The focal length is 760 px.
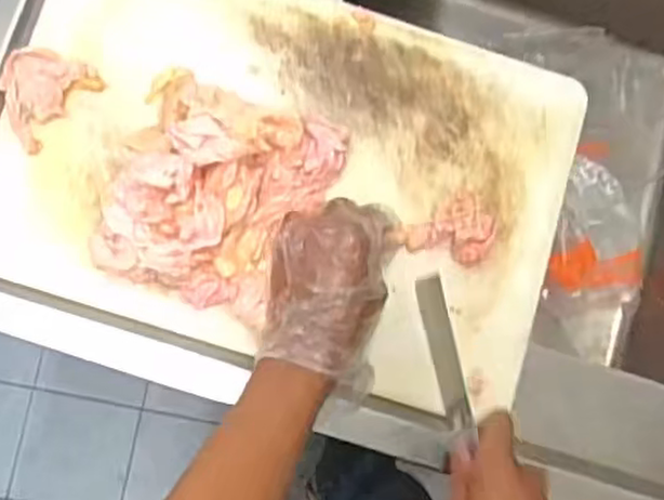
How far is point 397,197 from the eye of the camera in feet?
2.056

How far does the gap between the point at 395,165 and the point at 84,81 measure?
25.5cm

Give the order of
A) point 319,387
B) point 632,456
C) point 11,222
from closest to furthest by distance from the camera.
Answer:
point 319,387 → point 11,222 → point 632,456

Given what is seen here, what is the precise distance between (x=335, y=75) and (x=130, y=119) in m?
0.169

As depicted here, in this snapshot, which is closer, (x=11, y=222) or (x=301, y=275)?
(x=301, y=275)

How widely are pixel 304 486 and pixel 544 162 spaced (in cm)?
87.7

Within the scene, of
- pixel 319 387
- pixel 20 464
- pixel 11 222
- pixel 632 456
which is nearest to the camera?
pixel 319 387

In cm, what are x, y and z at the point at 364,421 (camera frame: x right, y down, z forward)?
(2.5, 13.2, 58.6)

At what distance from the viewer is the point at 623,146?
39.19 inches

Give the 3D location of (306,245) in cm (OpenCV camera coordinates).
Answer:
(-1.8, -0.3, 51.7)

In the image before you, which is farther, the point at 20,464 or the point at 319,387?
the point at 20,464

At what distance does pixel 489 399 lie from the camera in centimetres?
59.3

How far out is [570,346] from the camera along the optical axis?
3.109ft

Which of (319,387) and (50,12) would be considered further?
(50,12)

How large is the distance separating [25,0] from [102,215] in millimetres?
184

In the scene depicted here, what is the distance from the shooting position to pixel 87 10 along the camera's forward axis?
60.3 cm

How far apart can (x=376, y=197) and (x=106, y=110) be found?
226 mm

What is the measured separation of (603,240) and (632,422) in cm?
35.0

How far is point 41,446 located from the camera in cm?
130.6

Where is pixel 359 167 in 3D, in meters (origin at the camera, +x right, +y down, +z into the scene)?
(0.022, -0.067, 0.622)

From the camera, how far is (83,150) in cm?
57.8

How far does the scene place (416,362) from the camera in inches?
23.37

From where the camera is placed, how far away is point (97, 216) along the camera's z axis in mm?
575
